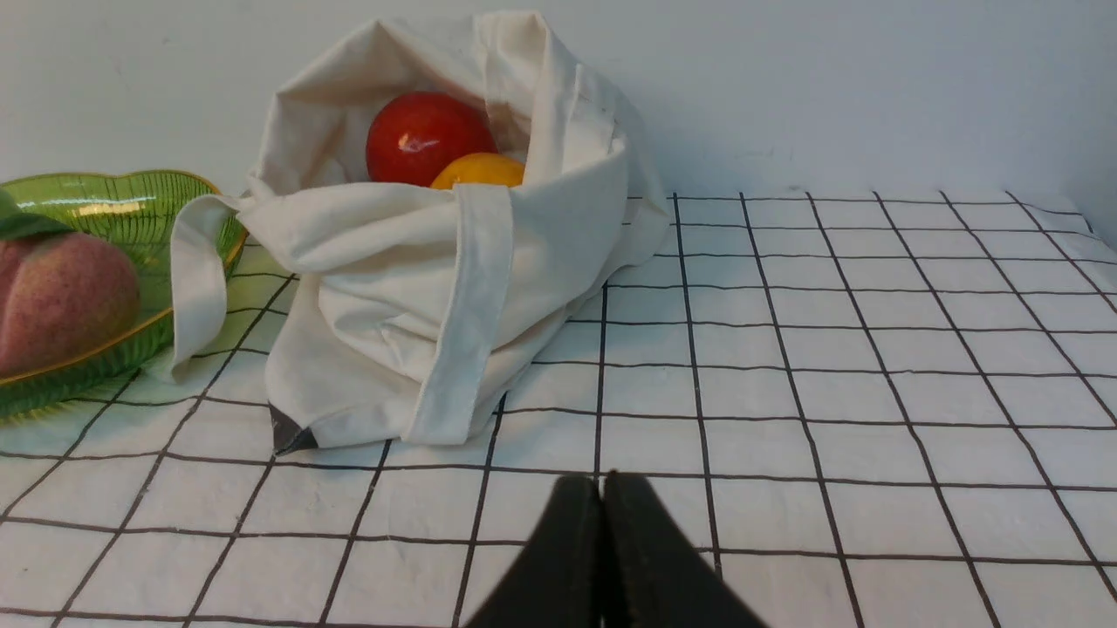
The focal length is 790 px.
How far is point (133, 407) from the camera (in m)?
0.386
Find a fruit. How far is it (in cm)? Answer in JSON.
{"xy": [428, 129], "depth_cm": 48.4}
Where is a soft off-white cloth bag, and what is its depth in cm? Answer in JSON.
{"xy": [451, 276], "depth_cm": 38.4}
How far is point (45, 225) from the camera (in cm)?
38.7
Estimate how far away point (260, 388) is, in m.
0.404
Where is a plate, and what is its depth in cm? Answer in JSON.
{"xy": [122, 208], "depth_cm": 51.7}
